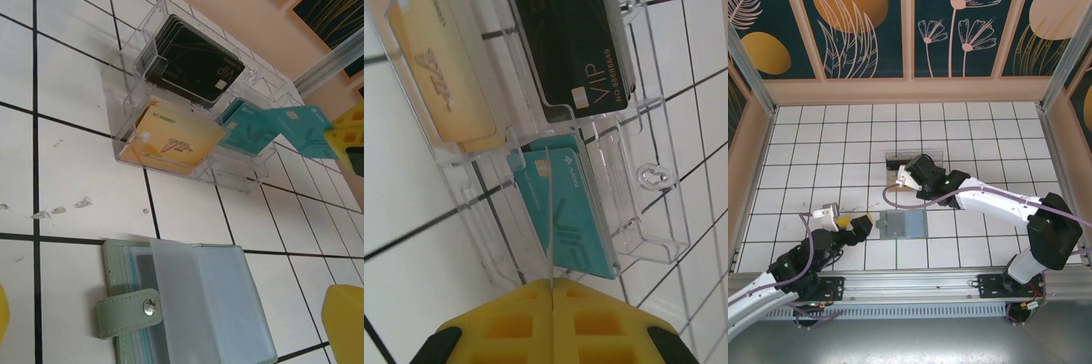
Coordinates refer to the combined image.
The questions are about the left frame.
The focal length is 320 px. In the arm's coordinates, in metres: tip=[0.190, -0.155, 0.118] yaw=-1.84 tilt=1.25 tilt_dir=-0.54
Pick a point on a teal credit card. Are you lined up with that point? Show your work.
Teal credit card: pixel (302, 123)
Spot straight below the gripper: (23, 359)
Offset right in the picture ≈ 0.151 m
Offset up in the picture ≈ 0.186 m
Picture right, in the arm's axes = (cos(yaw), sin(yaw)) = (cos(-1.84), sin(-1.84)) = (-0.266, -0.964)
Picture up, in the arm's axes = (-sin(yaw), cos(yaw)) = (0.964, -0.266)
Move = offset right × picture right + offset up × picture up = 0.151 × (-0.266, -0.964) + 0.186 × (0.964, -0.266) = (0.139, -0.195) m
Target = tip + move = (0.190, -0.155) + (0.139, -0.195) = (0.329, -0.350) m
Length of the move = √(0.139² + (-0.195)²) = 0.239 m
Lined up (within 0.02 m)? 0.239 ≥ 0.02, so no
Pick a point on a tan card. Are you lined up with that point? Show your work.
Tan card: pixel (171, 140)
Spot straight below the gripper: (23, 359)
Offset right in the picture ≈ 0.072 m
Offset up in the picture ≈ 0.180 m
Picture right, in the arm's axes = (cos(yaw), sin(yaw)) = (cos(-1.84), sin(-1.84)) = (-0.266, -0.964)
Picture up, in the arm's axes = (-sin(yaw), cos(yaw)) = (0.964, -0.266)
Move = offset right × picture right + offset up × picture up = 0.072 × (-0.266, -0.964) + 0.180 × (0.964, -0.266) = (0.154, -0.117) m
Target = tip + move = (0.190, -0.155) + (0.154, -0.117) = (0.344, -0.272) m
Length of the move = √(0.154² + (-0.117)²) = 0.193 m
Lined up (within 0.02 m)? 0.193 ≥ 0.02, so no
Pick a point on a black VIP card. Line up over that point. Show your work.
Black VIP card: pixel (191, 63)
Spot straight below the gripper: (23, 359)
Offset right in the picture ≈ 0.053 m
Offset up in the picture ≈ 0.223 m
Picture right, in the arm's axes = (cos(yaw), sin(yaw)) = (cos(-1.84), sin(-1.84)) = (-0.266, -0.964)
Picture up, in the arm's axes = (-sin(yaw), cos(yaw)) = (0.964, -0.266)
Move = offset right × picture right + offset up × picture up = 0.053 × (-0.266, -0.964) + 0.223 × (0.964, -0.266) = (0.201, -0.110) m
Target = tip + move = (0.190, -0.155) + (0.201, -0.110) = (0.391, -0.265) m
Length of the move = √(0.201² + (-0.110)²) = 0.229 m
Already lined up (within 0.02 m)? 0.229 ≥ 0.02, so no
